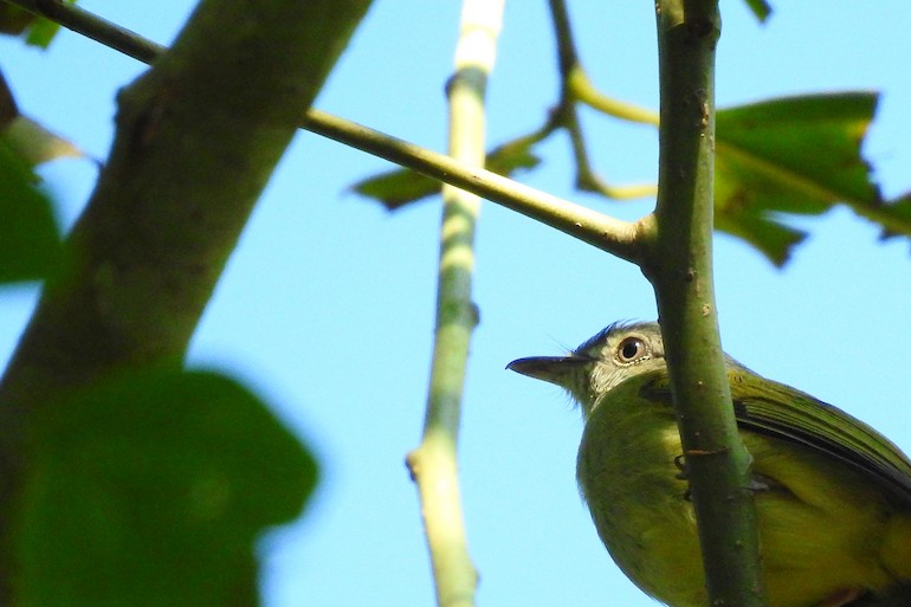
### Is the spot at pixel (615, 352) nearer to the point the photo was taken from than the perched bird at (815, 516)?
No

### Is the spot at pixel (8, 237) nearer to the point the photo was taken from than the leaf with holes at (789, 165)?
Yes

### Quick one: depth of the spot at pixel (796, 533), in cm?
The spot at pixel (796, 533) sits about 40.5 centimeters away.

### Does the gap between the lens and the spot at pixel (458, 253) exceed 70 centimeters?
No

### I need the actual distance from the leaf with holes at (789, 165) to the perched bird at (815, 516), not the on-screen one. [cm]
Somewhere around 8.9 centimeters.

